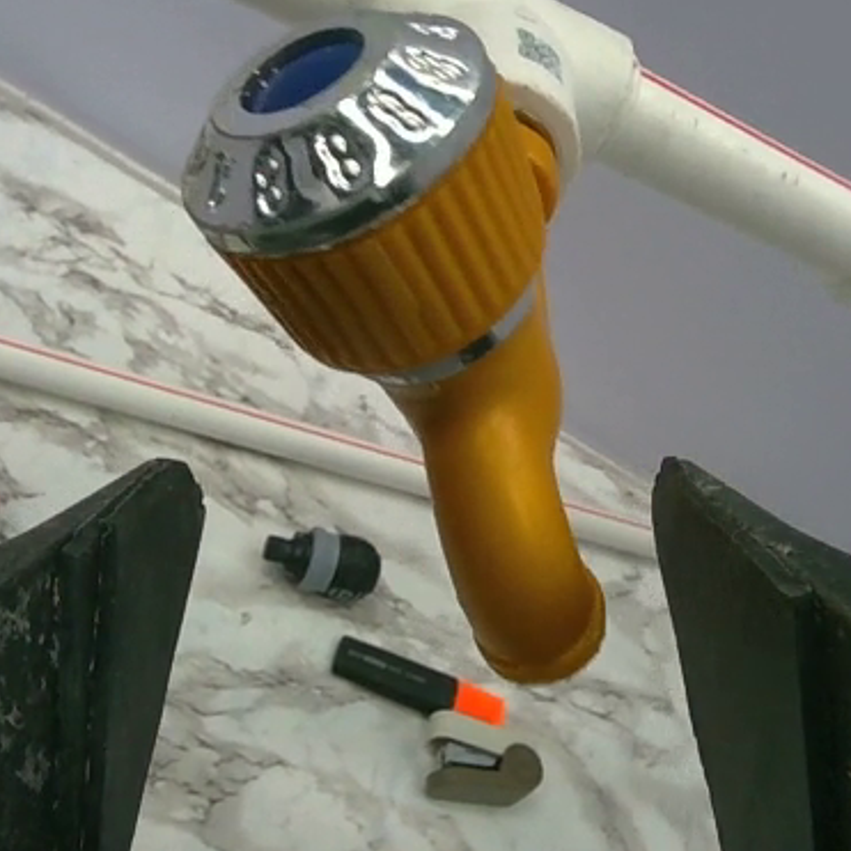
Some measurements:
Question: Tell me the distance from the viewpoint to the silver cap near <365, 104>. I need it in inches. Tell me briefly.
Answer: Along the camera's viewing axis, the silver cap near <365, 104> is 4in out.

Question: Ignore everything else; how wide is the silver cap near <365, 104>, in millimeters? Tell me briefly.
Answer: Edge to edge, the silver cap near <365, 104> spans 39mm.

